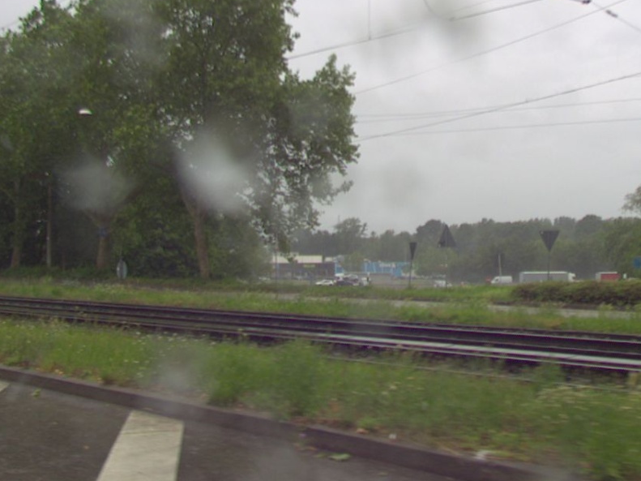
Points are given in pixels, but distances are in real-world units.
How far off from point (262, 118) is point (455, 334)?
28.6 metres

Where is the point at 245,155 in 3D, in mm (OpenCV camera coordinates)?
(-4703, -5242, 51363)

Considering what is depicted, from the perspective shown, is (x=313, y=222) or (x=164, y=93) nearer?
(x=164, y=93)

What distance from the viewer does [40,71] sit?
5188cm

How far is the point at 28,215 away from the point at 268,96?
27.9 m

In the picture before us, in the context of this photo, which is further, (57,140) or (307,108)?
(57,140)

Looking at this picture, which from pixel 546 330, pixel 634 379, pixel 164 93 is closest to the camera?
pixel 634 379

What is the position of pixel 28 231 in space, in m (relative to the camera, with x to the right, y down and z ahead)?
(-23.20, -0.73, 66.19)

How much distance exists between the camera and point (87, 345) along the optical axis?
9.73 metres

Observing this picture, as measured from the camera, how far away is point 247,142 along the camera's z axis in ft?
155

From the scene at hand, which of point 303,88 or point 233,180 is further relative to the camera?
point 233,180

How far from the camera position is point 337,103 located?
4332 cm

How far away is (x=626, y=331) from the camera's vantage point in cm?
1341

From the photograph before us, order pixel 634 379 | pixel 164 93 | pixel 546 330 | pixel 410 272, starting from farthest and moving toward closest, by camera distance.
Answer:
pixel 410 272, pixel 164 93, pixel 546 330, pixel 634 379

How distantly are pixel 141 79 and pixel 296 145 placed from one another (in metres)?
9.70

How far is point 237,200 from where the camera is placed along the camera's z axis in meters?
57.1

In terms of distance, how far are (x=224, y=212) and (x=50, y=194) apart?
18.4m

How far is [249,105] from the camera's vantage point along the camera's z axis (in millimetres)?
41670

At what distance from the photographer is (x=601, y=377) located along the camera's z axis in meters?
9.46

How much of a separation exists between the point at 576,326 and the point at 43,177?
162ft

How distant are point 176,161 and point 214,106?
4287 millimetres

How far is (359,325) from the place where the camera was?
16.1 metres

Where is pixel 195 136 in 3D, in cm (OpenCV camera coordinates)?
(-842, -684, 5551)
